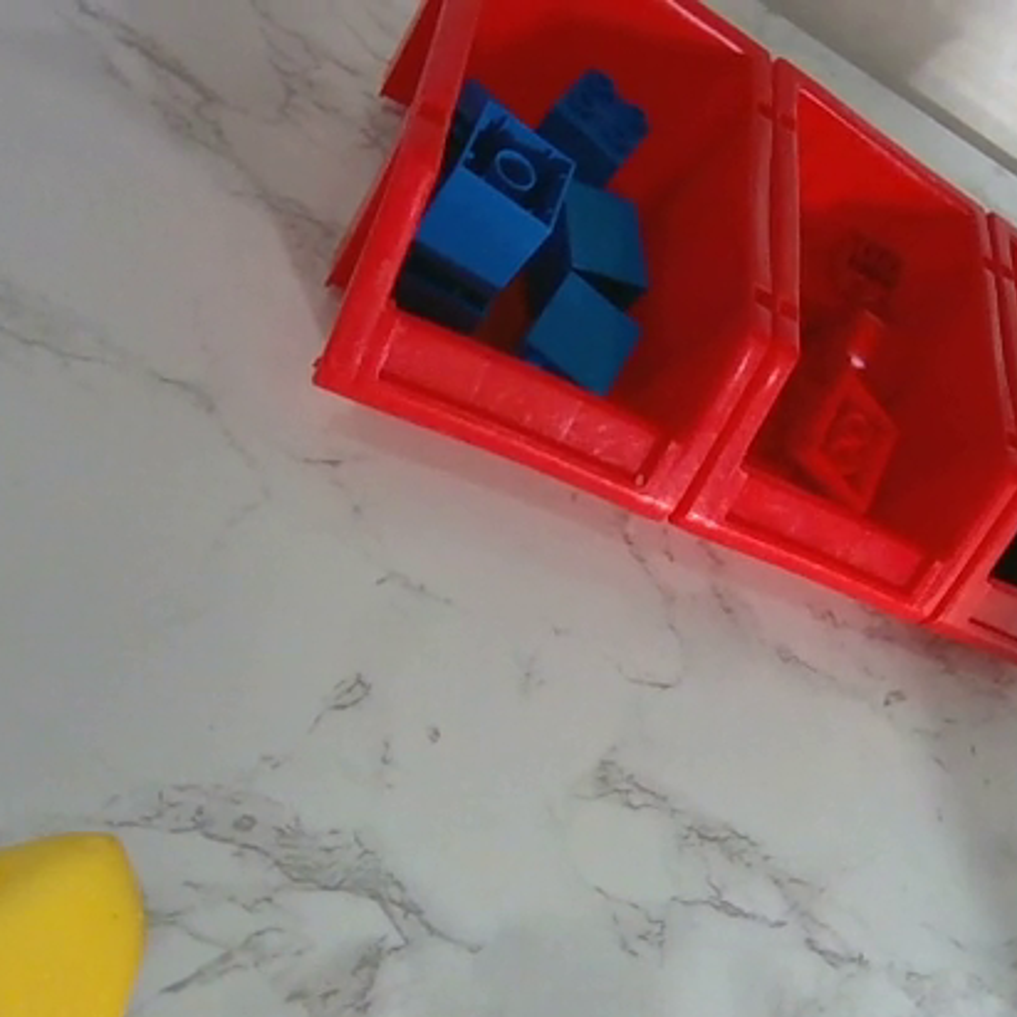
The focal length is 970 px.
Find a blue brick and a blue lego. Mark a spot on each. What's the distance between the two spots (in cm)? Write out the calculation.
Blue brick: at (496, 209), depth ≈ 27.4 cm
Blue lego: at (595, 124), depth ≈ 34.6 cm
Difference across the image ≈ 6.5 cm
Depth difference = 34.6 − 27.4 = 7.2 cm
Total distance = √(difference across the image² + depth difference²) = √(6.5² + 7.2²) = 9.7 cm
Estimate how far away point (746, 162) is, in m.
0.333
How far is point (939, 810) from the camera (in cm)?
38.7
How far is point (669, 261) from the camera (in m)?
0.351
